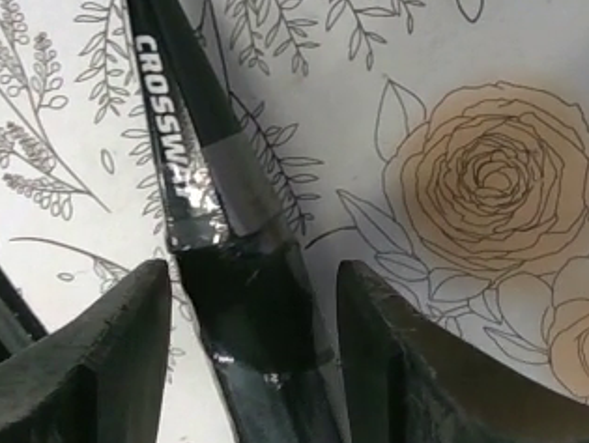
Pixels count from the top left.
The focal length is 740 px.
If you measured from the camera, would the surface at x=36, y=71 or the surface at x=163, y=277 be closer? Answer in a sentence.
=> For the surface at x=36, y=71 versus the surface at x=163, y=277, closer to the camera is the surface at x=163, y=277.
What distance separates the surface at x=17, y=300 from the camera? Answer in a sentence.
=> The surface at x=17, y=300 is at a depth of 18.5 cm.
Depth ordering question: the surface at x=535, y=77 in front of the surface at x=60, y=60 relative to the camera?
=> yes
